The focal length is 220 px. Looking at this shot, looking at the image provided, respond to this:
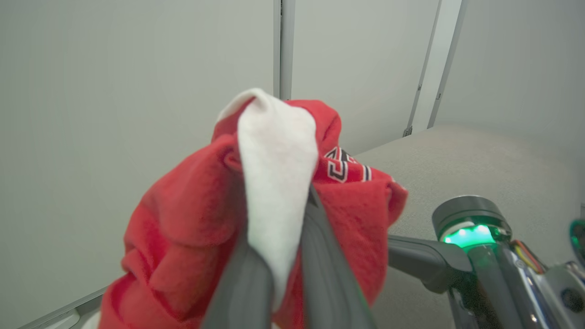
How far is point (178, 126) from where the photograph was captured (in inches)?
23.07

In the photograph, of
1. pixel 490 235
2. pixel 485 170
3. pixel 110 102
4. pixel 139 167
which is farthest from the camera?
pixel 485 170

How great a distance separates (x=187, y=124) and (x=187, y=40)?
0.675 ft

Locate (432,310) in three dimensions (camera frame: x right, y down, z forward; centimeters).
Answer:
(23.9, 26.1, 36.8)

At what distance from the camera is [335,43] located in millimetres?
821

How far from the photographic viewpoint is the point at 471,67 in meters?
1.104

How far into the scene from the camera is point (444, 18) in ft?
3.773

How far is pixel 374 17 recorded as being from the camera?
2.937 ft

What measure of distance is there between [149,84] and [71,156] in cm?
22.8

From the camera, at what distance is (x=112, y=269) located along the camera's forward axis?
60.5 centimetres

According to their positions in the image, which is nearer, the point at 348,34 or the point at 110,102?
the point at 110,102

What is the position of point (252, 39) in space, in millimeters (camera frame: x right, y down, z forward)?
(-112, -337, 626)

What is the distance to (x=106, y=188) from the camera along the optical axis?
529 millimetres

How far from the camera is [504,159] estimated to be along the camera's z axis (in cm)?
72.1

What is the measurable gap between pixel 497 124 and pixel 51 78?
63.95 inches

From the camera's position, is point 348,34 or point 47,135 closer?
point 47,135

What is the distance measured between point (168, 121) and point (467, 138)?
1.079 metres

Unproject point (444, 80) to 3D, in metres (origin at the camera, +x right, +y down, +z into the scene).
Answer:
(0.847, -0.434, 1.221)

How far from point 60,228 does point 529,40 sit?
175.4 cm

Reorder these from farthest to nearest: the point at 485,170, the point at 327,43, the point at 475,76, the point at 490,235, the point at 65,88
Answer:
the point at 475,76
the point at 327,43
the point at 485,170
the point at 65,88
the point at 490,235

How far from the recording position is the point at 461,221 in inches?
5.37

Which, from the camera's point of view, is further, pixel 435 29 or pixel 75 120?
pixel 435 29

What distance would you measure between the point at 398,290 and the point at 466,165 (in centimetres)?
46.9
